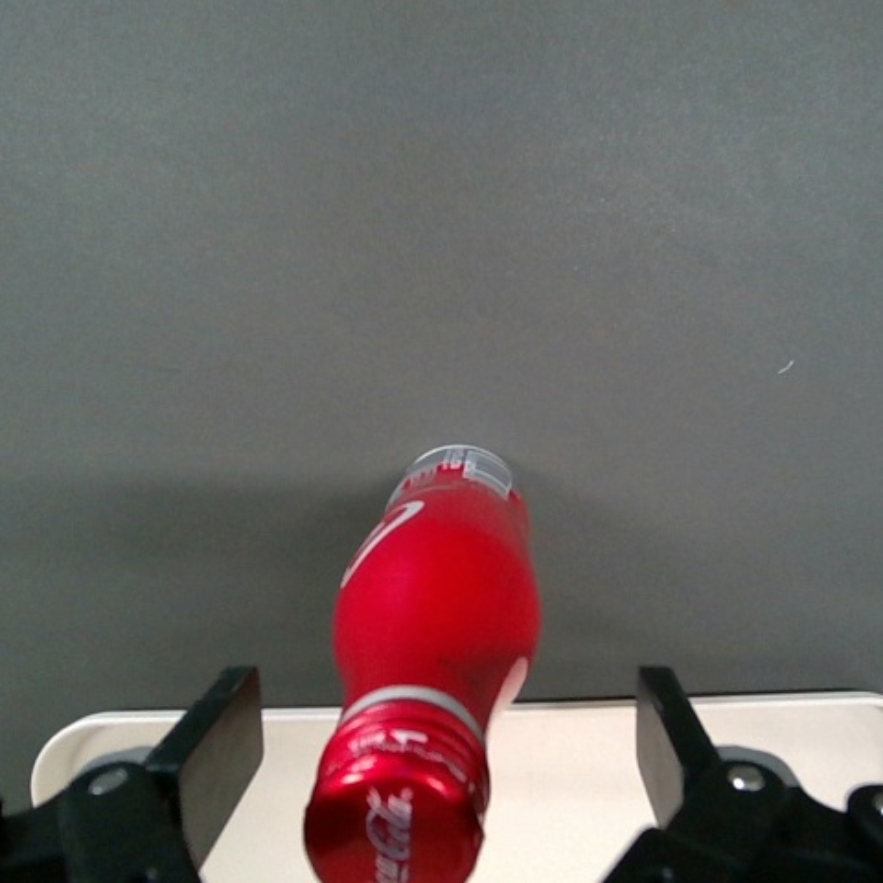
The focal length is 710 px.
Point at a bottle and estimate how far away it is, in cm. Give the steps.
Pixel: (436, 620)
Edges: (336, 655), (522, 682)
Size in the image = √((522 - 336)² + (682 - 655)²) = 188 px
Real size ≈ 3.8 cm
Depth = focal length × real size / size in the image = 710 × 3.8 / 188 = 14.4 cm
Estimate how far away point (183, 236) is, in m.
0.26
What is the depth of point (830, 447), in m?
0.28
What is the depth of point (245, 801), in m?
0.30
